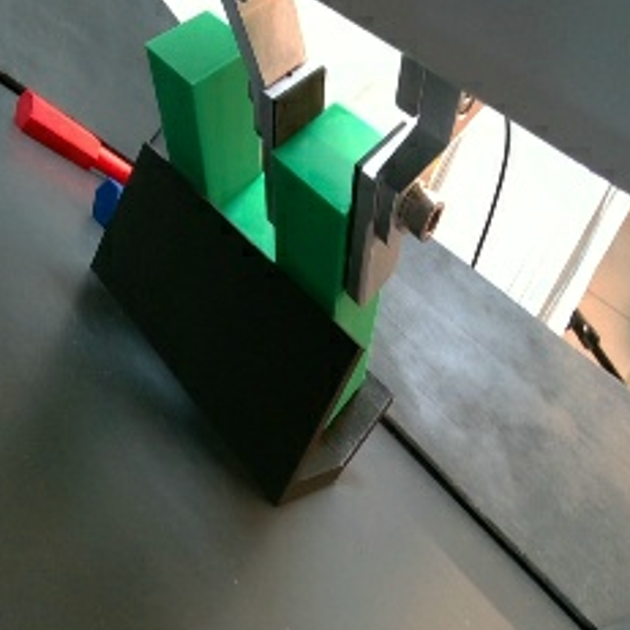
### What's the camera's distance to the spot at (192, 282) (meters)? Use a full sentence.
From the lens, the spot at (192, 282) is about 0.164 m away.

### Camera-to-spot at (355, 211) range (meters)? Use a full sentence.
The spot at (355, 211) appears at a camera distance of 0.117 m.

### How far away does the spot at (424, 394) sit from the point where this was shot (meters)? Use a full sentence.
The camera sees the spot at (424, 394) at a depth of 0.380 m.

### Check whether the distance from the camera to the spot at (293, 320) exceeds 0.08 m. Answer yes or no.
Yes

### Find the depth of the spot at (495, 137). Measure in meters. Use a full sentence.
The z-distance from the camera to the spot at (495, 137) is 0.569 m.

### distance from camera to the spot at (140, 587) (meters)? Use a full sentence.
The distance between the camera and the spot at (140, 587) comes out to 0.081 m.

